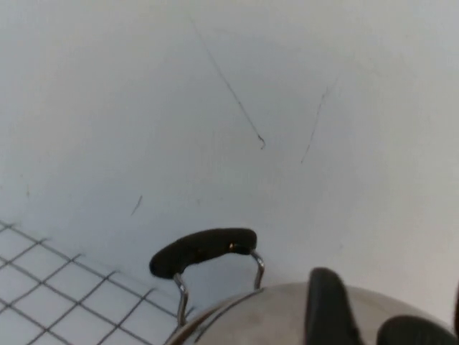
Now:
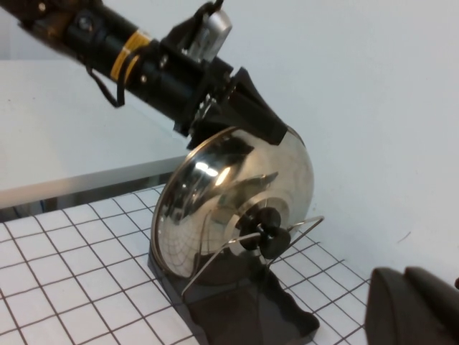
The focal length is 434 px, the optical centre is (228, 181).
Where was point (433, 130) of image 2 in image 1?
[119, 48]
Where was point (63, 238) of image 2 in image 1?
out of view
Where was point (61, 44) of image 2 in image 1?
moved
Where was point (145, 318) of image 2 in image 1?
out of view
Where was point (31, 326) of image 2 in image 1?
out of view
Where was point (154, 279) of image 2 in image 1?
out of view
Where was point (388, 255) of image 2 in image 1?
[123, 236]
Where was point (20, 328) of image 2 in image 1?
out of view
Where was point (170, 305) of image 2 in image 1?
out of view
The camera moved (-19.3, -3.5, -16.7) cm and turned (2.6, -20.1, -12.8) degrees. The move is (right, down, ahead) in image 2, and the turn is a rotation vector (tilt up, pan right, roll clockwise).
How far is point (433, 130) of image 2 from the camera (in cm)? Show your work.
In image 1: (119, 48)
Lens distortion: small
Corrected for the turn = (119, 48) rotated by (-2.6, 20.1, 12.8) degrees = (302, 68)
Shift in x = 302 - 433 = -131 px
Pixels from centre = 302 - 228 = 74 px
Depth = (focal length · move right - pixels from centre · move ahead) / shift = (434 · (-19.3) - 74 · (-16.7)) / (-131) = (-8376.2 - (-1235.8)) / (-131) = -7140.4 / (-131) = 54.5 cm
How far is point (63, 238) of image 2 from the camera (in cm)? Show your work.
In image 1: out of view, so can't triangulate
Estimated depth ≈ 61.0 cm
